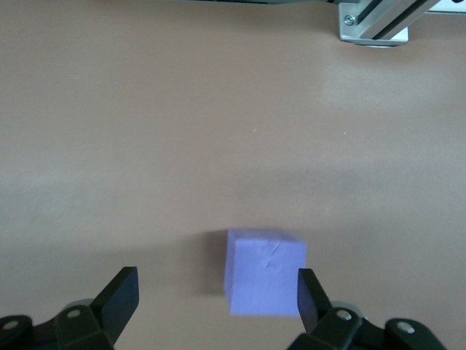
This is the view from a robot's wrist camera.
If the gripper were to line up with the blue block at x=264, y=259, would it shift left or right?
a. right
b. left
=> a
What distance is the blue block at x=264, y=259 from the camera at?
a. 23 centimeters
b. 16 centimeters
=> a
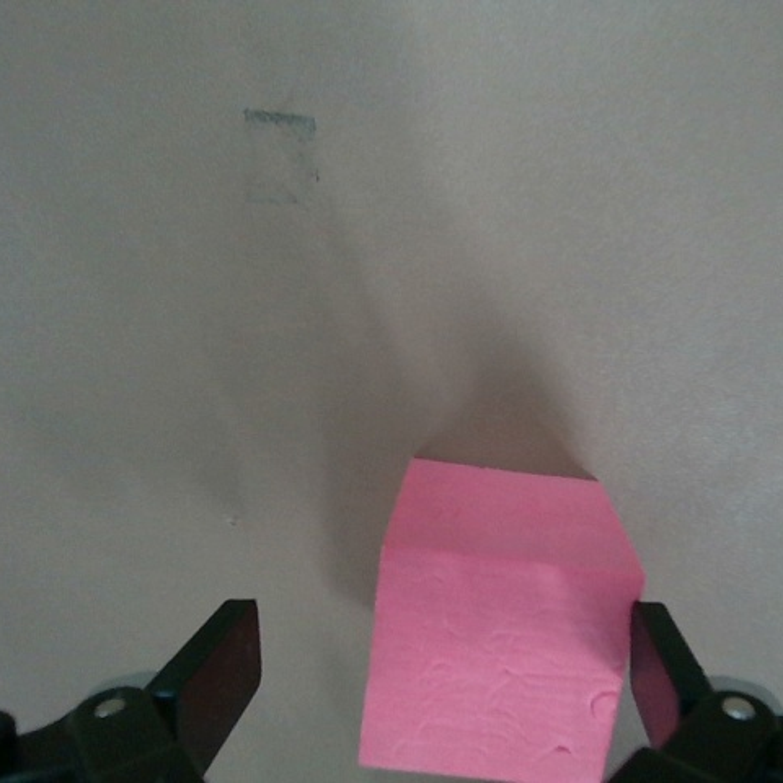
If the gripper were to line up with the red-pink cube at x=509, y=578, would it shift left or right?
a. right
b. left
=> a
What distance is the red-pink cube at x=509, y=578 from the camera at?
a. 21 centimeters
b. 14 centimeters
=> b
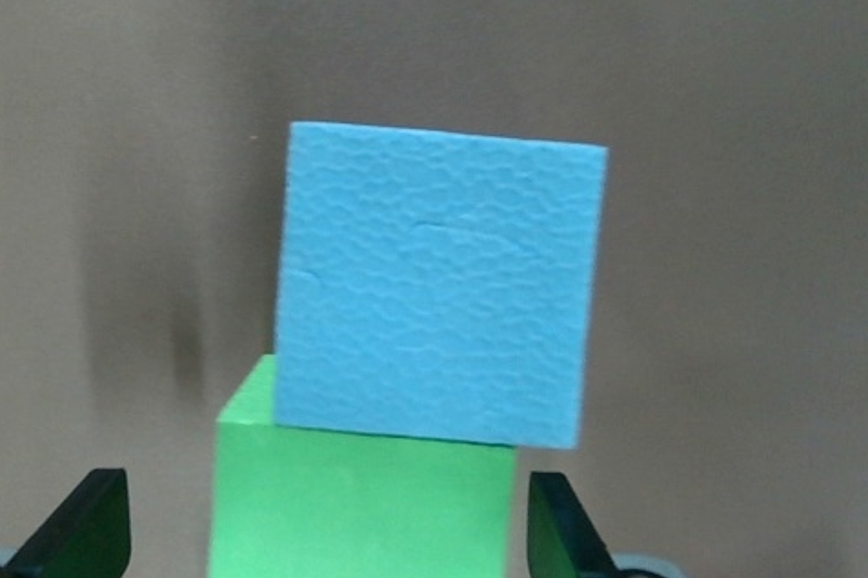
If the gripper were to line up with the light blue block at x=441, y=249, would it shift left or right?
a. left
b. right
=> b
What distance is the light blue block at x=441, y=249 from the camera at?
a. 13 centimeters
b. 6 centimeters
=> a
